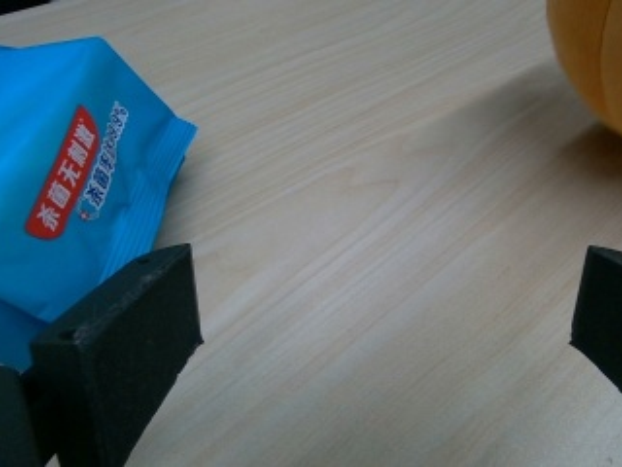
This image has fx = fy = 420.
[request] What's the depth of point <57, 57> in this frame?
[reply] About 160 mm
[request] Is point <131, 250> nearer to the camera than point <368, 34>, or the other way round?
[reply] Point <131, 250>
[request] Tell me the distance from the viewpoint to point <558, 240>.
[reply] About 166 mm
